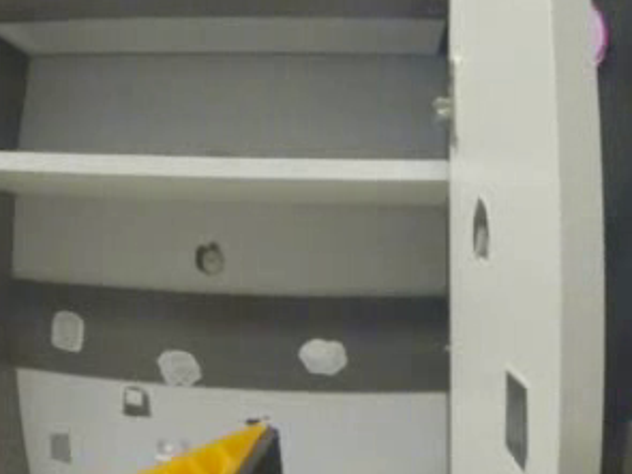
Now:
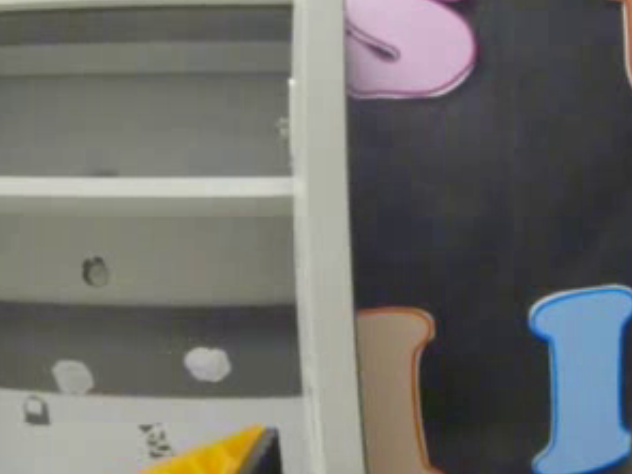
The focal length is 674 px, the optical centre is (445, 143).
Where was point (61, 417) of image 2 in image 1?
[162, 409]
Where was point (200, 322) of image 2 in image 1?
[317, 313]
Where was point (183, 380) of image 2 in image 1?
[296, 373]
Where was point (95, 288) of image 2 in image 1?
[208, 276]
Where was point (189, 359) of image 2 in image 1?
[304, 351]
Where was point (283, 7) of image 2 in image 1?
out of view
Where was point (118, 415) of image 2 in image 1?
[224, 407]
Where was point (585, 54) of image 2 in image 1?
out of view
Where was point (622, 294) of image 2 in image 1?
out of view
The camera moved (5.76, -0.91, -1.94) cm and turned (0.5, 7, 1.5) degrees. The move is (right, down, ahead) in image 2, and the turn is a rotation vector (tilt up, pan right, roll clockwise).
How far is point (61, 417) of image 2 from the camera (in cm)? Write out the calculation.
Match in image 1: (162, 409)
Lens distortion: too large to triangulate
Depth ≈ 62.3 cm
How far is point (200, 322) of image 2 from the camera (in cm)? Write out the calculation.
Match in image 1: (317, 313)
Lens distortion: too large to triangulate
Depth ≈ 69.2 cm
